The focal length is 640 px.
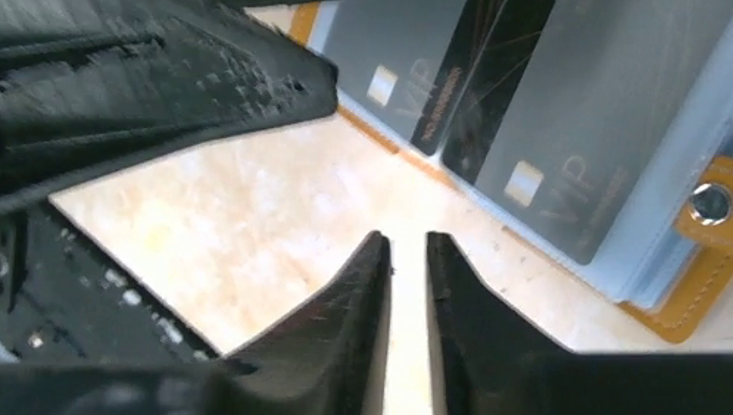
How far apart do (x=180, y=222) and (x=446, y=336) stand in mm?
233

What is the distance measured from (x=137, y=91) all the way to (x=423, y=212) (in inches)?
4.26

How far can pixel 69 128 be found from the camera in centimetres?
13.3

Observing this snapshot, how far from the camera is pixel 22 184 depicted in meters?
0.13

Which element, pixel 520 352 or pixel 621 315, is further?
pixel 621 315

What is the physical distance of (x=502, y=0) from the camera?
0.534 ft

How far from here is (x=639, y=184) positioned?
0.493ft

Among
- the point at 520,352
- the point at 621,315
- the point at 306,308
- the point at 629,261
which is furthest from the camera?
the point at 621,315

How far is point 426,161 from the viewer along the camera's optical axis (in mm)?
193

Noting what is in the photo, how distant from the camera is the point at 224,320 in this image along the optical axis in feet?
0.97

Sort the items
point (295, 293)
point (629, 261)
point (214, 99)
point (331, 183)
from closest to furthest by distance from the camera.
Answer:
point (214, 99) → point (629, 261) → point (331, 183) → point (295, 293)

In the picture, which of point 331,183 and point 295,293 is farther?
point 295,293

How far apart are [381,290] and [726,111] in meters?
0.09

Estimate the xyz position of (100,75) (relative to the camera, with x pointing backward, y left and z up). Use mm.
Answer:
(-125, 51, 25)

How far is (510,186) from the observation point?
0.17 metres

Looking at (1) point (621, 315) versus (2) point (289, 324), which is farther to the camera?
(1) point (621, 315)

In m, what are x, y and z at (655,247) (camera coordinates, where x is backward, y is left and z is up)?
(-0.151, -0.071, -0.010)

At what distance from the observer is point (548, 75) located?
160 mm

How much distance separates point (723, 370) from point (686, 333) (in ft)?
0.49

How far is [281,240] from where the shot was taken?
259mm

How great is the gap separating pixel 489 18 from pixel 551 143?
38 millimetres

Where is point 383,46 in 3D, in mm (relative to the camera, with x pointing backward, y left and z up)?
(-193, -5, 49)

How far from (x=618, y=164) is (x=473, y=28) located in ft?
0.18
